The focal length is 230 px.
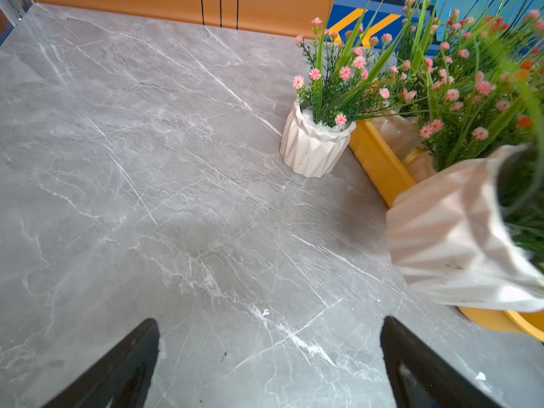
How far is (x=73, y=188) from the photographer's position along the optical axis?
27.3 centimetres

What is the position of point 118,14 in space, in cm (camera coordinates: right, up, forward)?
(-30.1, 34.8, 44.1)

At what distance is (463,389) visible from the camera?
6.3 centimetres

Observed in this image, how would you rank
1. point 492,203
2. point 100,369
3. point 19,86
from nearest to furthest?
point 100,369 → point 492,203 → point 19,86

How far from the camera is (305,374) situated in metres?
0.230

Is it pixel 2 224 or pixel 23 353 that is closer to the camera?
pixel 23 353

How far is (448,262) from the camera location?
0.491 ft

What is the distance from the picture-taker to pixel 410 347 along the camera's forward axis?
8.1 cm

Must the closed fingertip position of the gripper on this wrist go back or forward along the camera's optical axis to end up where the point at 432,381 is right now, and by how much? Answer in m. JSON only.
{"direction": "back", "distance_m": 0.025}

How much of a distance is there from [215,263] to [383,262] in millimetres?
212

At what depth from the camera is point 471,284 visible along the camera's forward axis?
147mm

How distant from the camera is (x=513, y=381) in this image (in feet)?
0.853

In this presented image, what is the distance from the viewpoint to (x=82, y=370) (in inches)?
8.02

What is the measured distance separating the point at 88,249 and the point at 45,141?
161mm

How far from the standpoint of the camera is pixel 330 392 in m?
0.227

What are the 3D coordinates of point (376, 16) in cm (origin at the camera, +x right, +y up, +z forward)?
(23.8, 40.0, 51.3)

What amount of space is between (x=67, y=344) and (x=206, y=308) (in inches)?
4.87

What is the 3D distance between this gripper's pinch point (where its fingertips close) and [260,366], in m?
0.165

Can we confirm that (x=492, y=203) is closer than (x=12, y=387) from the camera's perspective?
Yes

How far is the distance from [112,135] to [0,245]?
162 mm

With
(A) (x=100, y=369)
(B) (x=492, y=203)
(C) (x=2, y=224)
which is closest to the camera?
(A) (x=100, y=369)

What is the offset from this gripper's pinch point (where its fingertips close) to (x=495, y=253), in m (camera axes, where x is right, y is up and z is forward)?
(0.129, 0.022, 0.036)

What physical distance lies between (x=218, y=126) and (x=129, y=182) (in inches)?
5.66

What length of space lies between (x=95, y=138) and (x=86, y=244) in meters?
0.142

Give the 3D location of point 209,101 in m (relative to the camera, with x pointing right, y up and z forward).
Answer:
(-0.102, 0.157, 0.371)

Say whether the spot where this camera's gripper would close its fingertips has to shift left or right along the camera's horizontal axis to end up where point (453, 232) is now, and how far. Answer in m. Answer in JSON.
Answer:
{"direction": "right", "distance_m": 0.114}

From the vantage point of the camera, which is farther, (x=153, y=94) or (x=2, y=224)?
(x=153, y=94)
